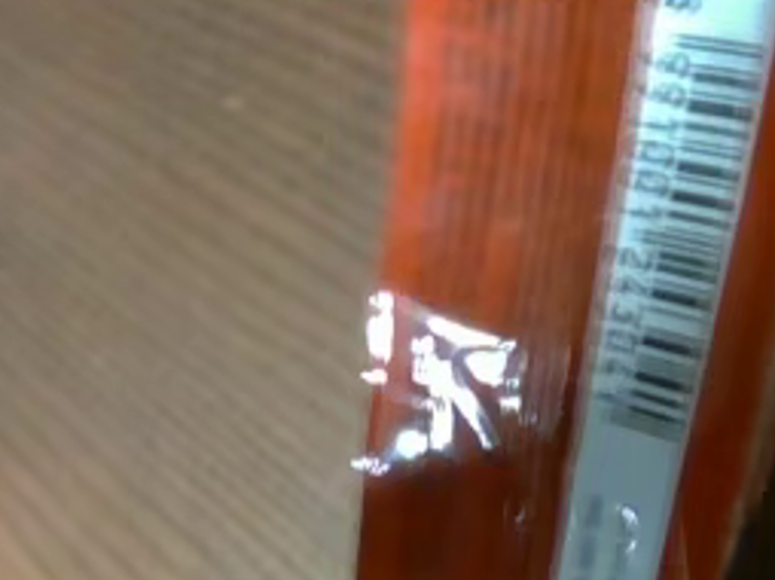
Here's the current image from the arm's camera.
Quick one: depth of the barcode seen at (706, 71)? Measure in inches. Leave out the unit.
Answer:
3.1
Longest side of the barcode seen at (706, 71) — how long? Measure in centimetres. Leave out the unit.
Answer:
3.4
